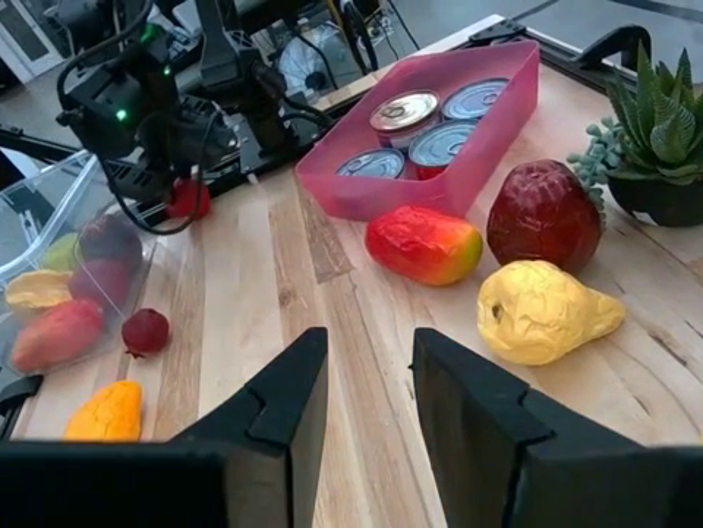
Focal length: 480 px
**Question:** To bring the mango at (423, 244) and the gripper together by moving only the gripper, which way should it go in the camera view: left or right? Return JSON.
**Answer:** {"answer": "right"}

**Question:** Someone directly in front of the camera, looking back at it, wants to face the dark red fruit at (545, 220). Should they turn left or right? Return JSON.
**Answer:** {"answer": "left"}

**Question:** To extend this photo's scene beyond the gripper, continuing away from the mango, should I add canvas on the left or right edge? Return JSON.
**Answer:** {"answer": "left"}

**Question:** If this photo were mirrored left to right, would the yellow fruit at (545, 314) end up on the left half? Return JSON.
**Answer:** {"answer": "yes"}

